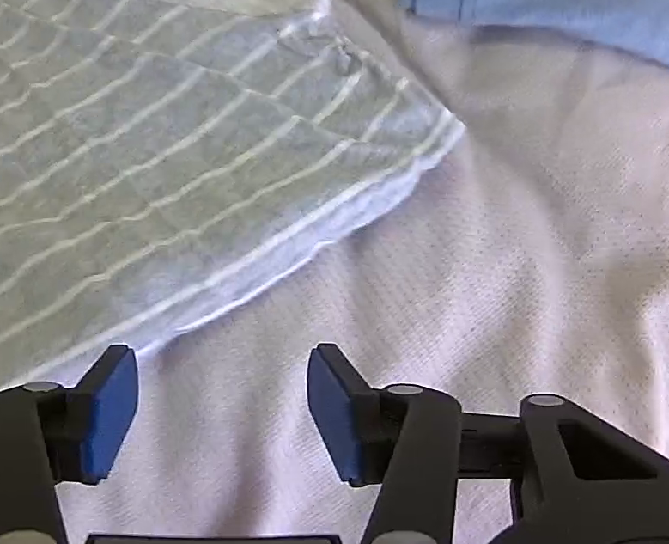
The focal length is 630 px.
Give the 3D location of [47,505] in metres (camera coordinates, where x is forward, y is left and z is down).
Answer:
(0.061, 0.030, 0.026)

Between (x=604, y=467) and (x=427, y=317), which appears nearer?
(x=604, y=467)

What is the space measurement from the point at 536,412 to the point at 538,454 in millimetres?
12

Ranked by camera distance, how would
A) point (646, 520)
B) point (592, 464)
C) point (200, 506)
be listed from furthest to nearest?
point (200, 506)
point (592, 464)
point (646, 520)

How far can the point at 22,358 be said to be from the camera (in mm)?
179

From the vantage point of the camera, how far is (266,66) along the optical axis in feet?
0.676

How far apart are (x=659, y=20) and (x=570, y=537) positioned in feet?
0.702

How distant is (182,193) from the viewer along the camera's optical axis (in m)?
0.194

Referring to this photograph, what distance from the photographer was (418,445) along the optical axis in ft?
0.270

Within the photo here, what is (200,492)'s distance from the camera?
7.19 inches

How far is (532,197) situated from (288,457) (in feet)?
0.367

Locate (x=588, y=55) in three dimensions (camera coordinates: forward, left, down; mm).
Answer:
(209, -96, -75)

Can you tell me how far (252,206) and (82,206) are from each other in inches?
2.24

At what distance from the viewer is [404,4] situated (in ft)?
0.728

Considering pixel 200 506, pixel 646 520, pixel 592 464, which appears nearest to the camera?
pixel 646 520

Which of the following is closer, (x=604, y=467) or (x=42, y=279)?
(x=604, y=467)

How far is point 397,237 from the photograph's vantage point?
19.5cm

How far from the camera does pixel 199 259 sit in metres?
0.186

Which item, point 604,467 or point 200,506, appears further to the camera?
point 200,506

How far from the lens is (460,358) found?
18.9cm

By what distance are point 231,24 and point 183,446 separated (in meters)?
0.144

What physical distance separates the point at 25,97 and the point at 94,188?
2.05 inches

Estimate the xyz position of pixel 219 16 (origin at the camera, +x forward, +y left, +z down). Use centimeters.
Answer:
(21.1, 3.9, -9.1)
